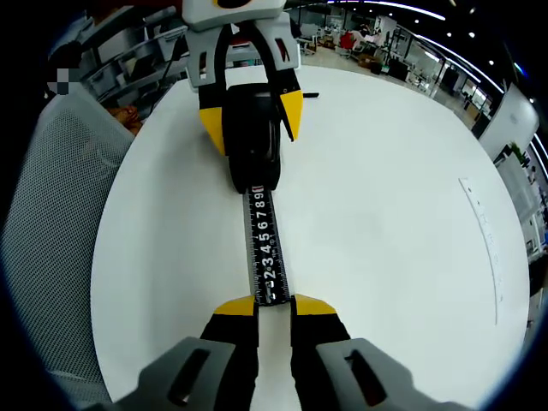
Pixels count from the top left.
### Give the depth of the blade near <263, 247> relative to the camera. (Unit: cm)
It's 13.4 centimetres away.

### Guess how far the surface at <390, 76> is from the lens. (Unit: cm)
Looks like 283.2 centimetres.

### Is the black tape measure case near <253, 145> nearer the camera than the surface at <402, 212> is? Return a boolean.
True

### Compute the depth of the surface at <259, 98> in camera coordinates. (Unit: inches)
Close to 4.6 inches.

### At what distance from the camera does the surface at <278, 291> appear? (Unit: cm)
Roughly 11.8 centimetres.

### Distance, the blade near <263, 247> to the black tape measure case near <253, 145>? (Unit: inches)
About 3.1 inches, straight-line.

